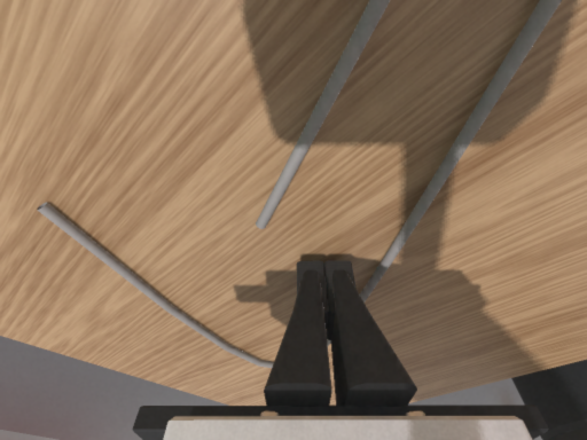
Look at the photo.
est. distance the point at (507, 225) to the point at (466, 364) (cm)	12.4
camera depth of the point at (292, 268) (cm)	12.5
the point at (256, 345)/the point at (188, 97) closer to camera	point at (188, 97)
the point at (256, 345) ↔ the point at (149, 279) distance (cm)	7.4
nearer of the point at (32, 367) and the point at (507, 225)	point at (507, 225)
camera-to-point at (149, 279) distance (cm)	13.1
